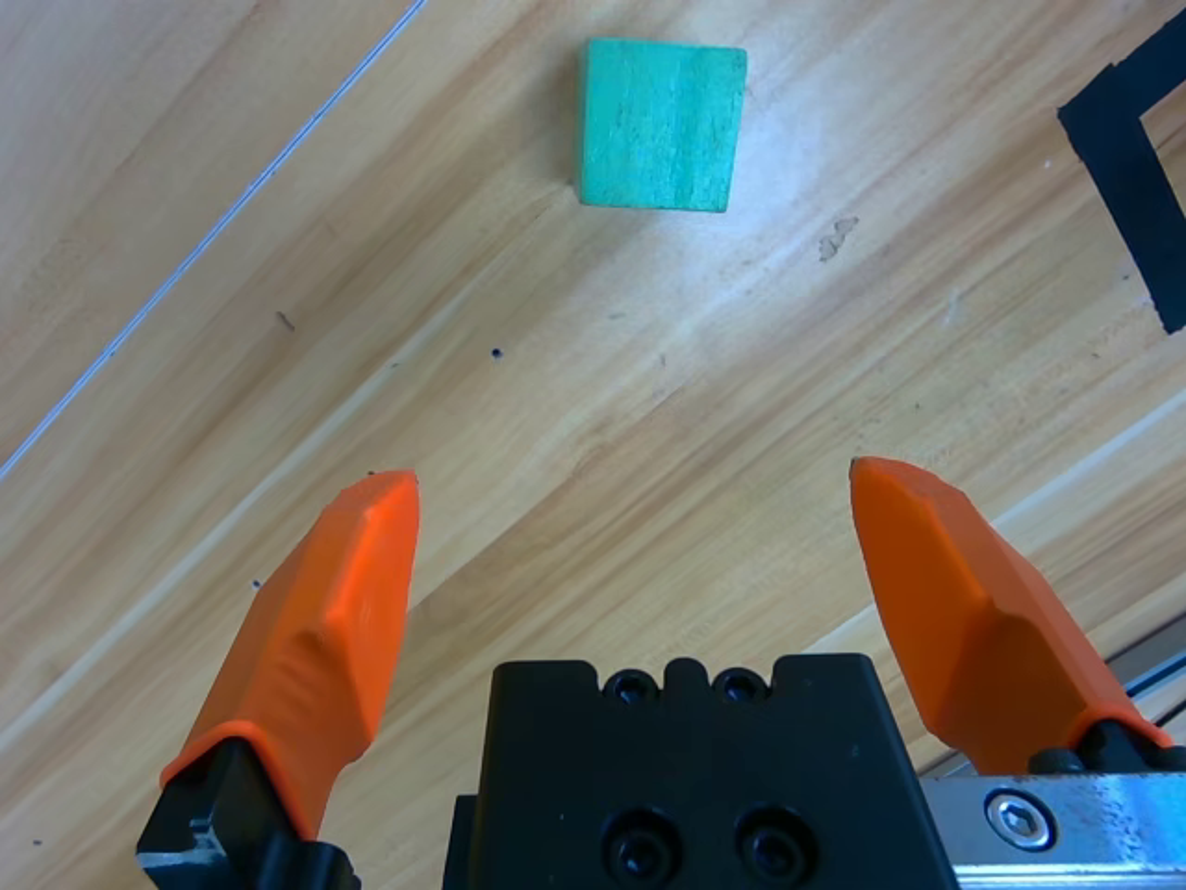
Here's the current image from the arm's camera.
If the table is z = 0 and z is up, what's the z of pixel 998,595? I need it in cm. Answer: 17.4
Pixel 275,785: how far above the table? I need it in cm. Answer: 18.6
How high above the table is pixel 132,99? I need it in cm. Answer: 0.0
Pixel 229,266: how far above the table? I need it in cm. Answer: 0.0
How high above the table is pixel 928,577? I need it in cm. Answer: 16.1
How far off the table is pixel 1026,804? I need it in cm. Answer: 20.3
